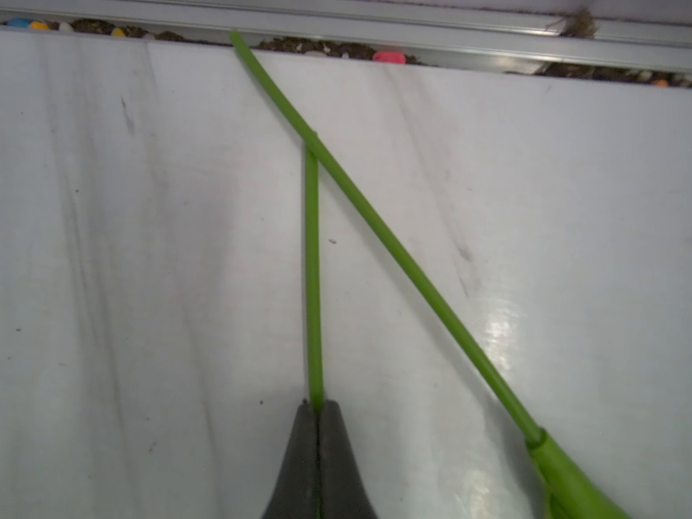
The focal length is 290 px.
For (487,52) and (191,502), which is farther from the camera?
(487,52)

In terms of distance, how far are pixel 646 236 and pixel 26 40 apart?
0.868 ft

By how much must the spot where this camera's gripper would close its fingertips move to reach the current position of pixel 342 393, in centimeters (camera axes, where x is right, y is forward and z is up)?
(0.8, 0.7, 0.5)

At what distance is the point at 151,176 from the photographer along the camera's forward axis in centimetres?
11.0

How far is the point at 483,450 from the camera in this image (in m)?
0.10

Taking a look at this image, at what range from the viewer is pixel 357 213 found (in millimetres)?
110

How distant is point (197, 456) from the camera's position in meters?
0.10

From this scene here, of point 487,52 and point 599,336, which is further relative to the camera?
point 487,52

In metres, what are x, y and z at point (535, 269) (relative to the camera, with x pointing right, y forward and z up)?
(0.065, 0.109, -0.003)

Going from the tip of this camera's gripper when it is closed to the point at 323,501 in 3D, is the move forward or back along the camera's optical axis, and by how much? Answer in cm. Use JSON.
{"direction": "back", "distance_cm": 3.3}

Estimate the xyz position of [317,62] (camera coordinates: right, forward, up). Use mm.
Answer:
(-12, 116, 75)

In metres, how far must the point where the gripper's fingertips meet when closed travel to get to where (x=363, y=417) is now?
0.02

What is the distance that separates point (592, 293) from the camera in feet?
0.36

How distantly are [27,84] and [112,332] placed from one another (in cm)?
11.4

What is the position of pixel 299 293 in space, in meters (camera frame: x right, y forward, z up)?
(-0.018, 0.106, -0.011)

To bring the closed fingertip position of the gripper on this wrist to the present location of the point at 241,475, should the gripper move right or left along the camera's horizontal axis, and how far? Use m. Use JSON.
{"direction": "left", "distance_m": 0.027}

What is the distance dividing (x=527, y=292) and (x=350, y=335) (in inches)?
2.46

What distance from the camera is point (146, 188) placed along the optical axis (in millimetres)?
110

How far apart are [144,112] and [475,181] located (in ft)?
0.45

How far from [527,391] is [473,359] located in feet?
0.07

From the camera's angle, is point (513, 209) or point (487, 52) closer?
point (513, 209)

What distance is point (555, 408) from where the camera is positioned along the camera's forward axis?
10.4 centimetres

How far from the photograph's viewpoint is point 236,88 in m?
0.12

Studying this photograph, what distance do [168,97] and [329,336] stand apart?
0.11m

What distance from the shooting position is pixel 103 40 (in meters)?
0.12
